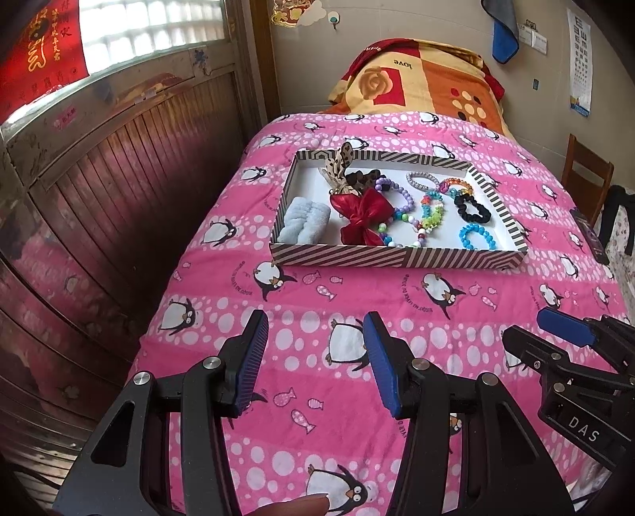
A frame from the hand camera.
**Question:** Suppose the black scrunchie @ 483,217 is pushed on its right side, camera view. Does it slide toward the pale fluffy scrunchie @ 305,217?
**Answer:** yes

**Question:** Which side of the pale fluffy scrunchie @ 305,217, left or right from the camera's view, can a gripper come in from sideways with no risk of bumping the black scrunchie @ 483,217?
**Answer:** left

